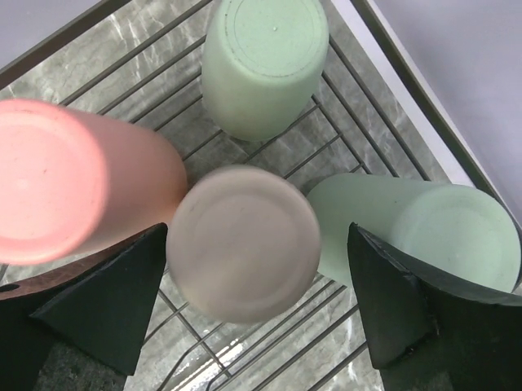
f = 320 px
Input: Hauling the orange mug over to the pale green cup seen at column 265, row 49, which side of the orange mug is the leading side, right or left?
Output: right
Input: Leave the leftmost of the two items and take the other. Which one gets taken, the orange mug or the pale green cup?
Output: the pale green cup
